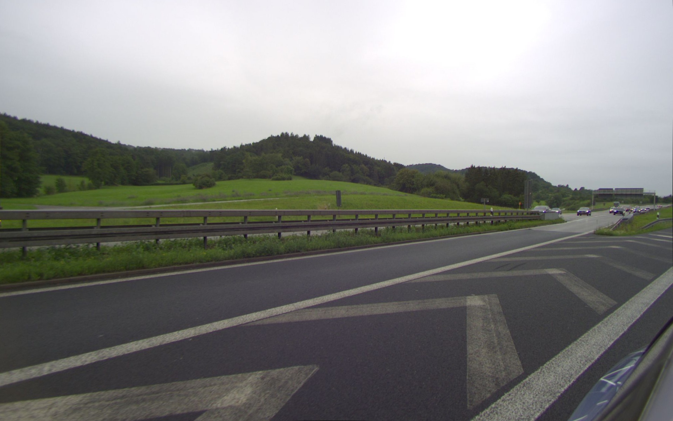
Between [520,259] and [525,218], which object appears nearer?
[520,259]

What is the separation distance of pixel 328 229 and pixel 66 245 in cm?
773

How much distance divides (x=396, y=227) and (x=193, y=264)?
33.2ft

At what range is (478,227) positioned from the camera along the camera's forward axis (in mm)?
20344

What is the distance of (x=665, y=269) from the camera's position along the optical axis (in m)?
8.34

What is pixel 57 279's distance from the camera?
22.2ft

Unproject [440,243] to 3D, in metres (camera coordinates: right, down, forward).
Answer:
(4.31, 1.42, 13.87)

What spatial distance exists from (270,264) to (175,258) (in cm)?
232

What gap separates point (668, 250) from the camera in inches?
477

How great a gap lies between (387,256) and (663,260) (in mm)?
7795

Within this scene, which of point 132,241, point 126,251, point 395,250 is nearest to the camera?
point 126,251

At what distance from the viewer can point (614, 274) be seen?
780 centimetres

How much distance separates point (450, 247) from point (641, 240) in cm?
1021

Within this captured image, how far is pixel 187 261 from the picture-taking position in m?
8.66

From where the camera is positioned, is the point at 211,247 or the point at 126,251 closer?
the point at 126,251

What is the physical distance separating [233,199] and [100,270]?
29.1 meters

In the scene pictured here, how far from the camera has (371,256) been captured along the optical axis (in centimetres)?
1012

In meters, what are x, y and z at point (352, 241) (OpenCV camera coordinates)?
(0.76, 1.22, 12.70)

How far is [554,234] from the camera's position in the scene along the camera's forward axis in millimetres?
18808

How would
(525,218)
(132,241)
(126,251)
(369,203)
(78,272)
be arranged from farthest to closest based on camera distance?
(369,203), (525,218), (132,241), (126,251), (78,272)

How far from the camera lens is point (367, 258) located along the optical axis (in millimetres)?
9976

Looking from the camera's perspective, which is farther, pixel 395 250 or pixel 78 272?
pixel 395 250

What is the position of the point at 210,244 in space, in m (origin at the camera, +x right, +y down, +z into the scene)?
(-3.74, 1.14, 10.71)
